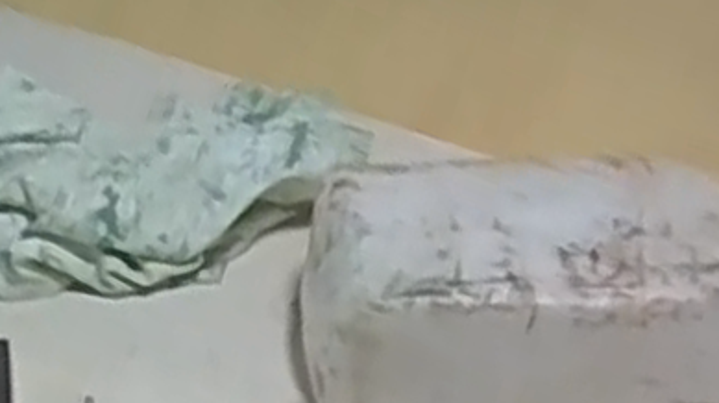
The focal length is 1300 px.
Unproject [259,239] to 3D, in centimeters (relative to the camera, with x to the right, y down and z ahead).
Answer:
(-5.7, 2.2, 73.7)

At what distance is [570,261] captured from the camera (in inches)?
24.32

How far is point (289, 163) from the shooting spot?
0.712 m

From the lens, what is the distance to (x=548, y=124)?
89.3 centimetres

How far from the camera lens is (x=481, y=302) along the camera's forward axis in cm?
59.6

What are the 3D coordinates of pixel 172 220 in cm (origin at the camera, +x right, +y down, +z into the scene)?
(-10.0, 1.0, 69.0)

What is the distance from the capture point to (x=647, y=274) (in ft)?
2.034

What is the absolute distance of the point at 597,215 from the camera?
0.638 metres

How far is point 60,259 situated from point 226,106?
0.169 m

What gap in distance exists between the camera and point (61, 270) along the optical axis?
686 mm

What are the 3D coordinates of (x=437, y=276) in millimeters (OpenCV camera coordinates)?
(36, 34, 600)

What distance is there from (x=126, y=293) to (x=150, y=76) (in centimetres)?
18.4

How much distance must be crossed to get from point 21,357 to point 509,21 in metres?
0.462

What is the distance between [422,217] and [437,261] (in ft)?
0.090

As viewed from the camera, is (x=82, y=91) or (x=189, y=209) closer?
(x=189, y=209)

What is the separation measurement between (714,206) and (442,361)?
0.164m

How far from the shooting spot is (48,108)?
713mm

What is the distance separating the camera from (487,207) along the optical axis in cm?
63.3

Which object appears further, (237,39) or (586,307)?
(237,39)

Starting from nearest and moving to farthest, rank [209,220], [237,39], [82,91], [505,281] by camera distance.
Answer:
[505,281], [209,220], [82,91], [237,39]

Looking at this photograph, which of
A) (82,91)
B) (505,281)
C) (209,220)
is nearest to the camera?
(505,281)

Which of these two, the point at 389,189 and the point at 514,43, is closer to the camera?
the point at 389,189
